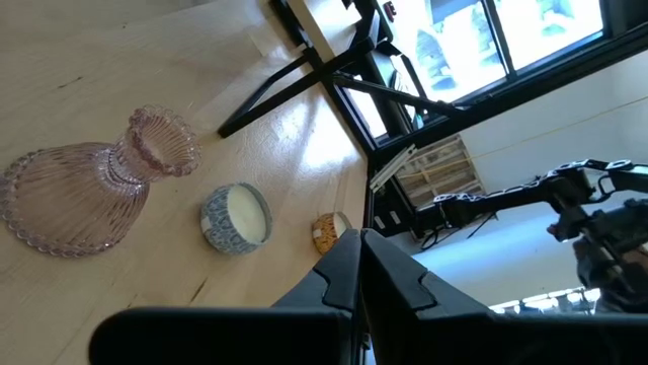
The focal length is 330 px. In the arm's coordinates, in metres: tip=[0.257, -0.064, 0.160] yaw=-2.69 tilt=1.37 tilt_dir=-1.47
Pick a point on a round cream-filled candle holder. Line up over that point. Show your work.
Round cream-filled candle holder: at (235, 212)
Going straight down, the gripper lands at: (68, 344)
Offset right in the picture ≈ 0.052 m
Offset up in the picture ≈ 0.115 m
Picture right, in the arm's axes = (cos(yaw), sin(yaw)) = (cos(-2.69), sin(-2.69)) = (-0.900, -0.436)
Picture up, in the arm's axes = (-sin(yaw), cos(yaw)) = (0.436, -0.900)
Move = offset right · picture right + offset up · picture up = 0.052 · (-0.900, -0.436) + 0.115 · (0.436, -0.900) = (0.003, -0.126) m
Target = tip + move = (0.257, -0.064) + (0.003, -0.126) = (0.260, -0.190) m
Length of the move = √(0.003² + (-0.126)²) = 0.126 m
Already lined up (within 0.02 m)? 0.126 ≥ 0.02, so no
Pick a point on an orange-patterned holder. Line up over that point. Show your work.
Orange-patterned holder: at (331, 223)
Going straight down, the gripper lands at: (68, 344)
Offset right in the picture ≈ 0.198 m
Offset up in the picture ≈ 0.206 m
Picture right, in the arm's axes = (cos(yaw), sin(yaw)) = (cos(-2.69), sin(-2.69)) = (-0.900, -0.436)
Picture up, in the arm's axes = (-sin(yaw), cos(yaw)) = (0.436, -0.900)
Move = offset right · picture right + offset up · picture up = 0.198 · (-0.900, -0.436) + 0.206 · (0.436, -0.900) = (-0.088, -0.272) m
Target = tip + move = (0.257, -0.064) + (-0.088, -0.272) = (0.169, -0.336) m
Length of the move = √((-0.088)² + (-0.272)²) = 0.286 m
Already lined up (within 0.02 m)? 0.286 ≥ 0.02, so no
